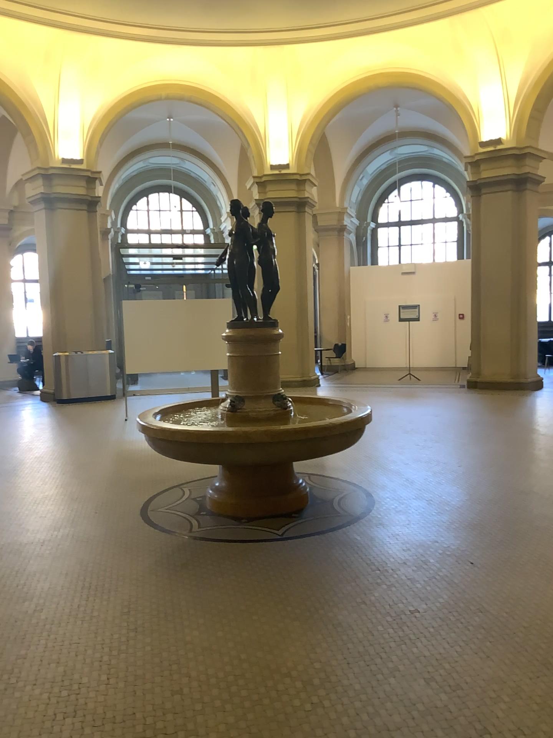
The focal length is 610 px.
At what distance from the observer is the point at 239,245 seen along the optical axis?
492cm

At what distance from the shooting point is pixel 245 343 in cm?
495

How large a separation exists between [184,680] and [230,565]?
3.98ft

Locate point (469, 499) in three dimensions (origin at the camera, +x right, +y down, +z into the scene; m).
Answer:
(1.56, 1.10, 4.89)

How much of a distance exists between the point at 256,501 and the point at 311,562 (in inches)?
41.8

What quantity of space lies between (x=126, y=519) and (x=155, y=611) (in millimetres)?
1595

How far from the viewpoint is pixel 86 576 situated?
3.71 metres

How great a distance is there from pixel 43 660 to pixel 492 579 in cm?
244

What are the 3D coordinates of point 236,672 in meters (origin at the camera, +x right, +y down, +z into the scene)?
(-0.17, 1.37, 2.70)

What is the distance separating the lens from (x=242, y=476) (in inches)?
192

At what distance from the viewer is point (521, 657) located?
9.02 feet

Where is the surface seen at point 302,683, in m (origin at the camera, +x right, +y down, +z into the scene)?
(0.12, 1.37, 2.60)

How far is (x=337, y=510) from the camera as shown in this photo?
4836mm

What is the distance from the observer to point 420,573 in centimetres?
364

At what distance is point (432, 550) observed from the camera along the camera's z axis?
3.98 metres

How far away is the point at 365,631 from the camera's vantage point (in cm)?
300
